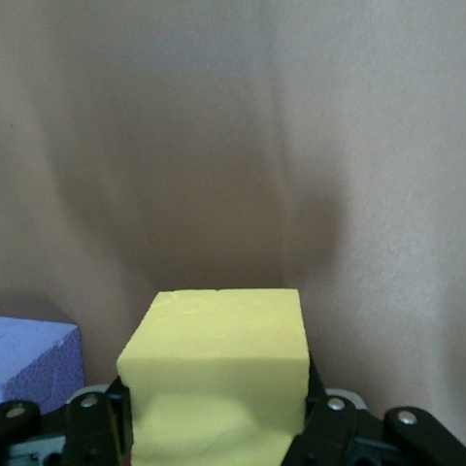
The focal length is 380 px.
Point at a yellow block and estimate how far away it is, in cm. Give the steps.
Location: (214, 361)
Edges: (121, 377), (308, 377)
Size in pixels = 308 − 121 = 187 px
True size ≈ 6.1 cm
Distance = focal length × true size / size in pixels = 380 × 6.1 / 187 = 12.4 cm
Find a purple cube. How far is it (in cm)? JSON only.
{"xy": [7, 358], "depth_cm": 18.8}
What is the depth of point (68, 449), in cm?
8.8
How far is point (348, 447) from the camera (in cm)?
9.5
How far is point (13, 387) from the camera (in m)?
0.17
